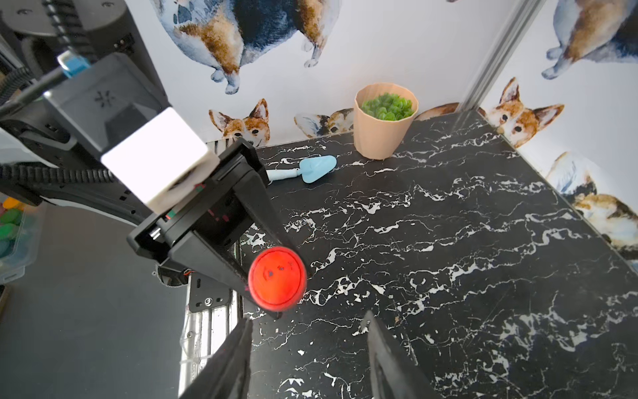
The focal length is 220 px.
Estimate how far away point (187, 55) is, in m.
0.452
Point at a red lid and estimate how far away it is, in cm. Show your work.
Pixel: (277, 270)
Edges: (248, 279), (306, 279)
Apparent size = 306 - 248 = 58 px
Physical size ≈ 3.3 cm
Distance = focal length × physical size / apparent size = 220 × 3.3 / 58 = 12.5 cm
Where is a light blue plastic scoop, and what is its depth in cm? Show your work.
Pixel: (315, 167)
Edges: (276, 180), (336, 162)
Apparent size = √((336 - 276)² + (180 - 162)²) = 63 px
Physical size ≈ 14.7 cm
Distance = focal length × physical size / apparent size = 220 × 14.7 / 63 = 51.3 cm
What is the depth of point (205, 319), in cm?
38.4
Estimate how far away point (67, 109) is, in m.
0.073
